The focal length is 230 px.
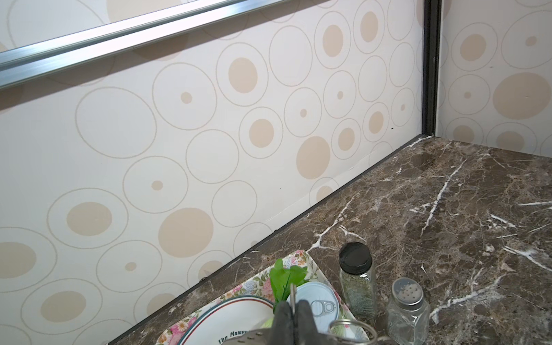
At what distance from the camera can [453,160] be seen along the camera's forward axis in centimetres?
54.8

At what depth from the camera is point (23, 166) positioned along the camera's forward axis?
35.5cm

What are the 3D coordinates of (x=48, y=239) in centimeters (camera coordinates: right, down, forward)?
(-36.1, 10.1, 38.9)

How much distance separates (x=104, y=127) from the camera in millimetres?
384

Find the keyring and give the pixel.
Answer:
(240, 343)

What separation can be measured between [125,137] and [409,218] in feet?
1.769

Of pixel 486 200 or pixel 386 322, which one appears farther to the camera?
pixel 486 200

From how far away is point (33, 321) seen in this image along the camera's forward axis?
406 millimetres

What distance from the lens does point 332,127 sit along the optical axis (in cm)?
58.6

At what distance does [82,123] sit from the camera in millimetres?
371

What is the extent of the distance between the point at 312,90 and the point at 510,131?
0.529 meters

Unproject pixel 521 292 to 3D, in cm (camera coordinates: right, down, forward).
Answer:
(33.3, 15.2, 28.1)

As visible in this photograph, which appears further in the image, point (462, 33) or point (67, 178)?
point (462, 33)

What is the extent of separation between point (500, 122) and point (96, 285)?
979mm

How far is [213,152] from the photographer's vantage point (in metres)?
0.470

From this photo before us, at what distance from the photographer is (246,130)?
489 millimetres

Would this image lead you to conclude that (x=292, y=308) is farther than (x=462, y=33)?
No

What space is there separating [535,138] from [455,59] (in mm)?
268
